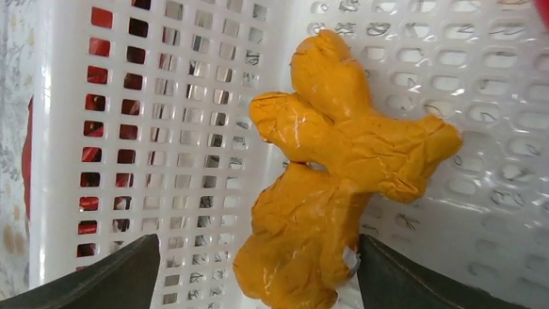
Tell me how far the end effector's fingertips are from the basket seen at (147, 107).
approx. 7.4 cm

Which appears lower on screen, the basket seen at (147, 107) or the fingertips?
the fingertips

